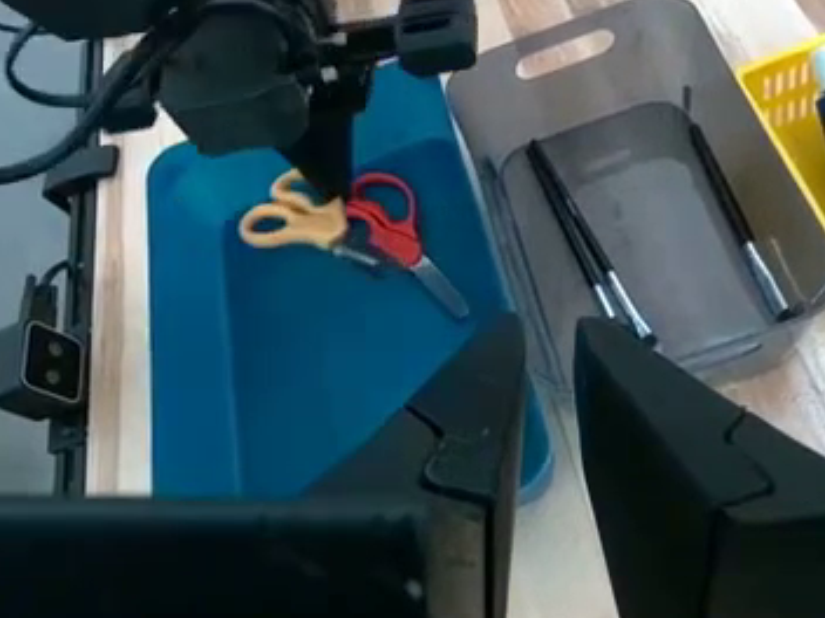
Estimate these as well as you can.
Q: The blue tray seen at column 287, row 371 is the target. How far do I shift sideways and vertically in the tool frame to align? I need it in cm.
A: Left: 12.2cm, down: 18.5cm
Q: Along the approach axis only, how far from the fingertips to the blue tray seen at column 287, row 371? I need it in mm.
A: 287mm
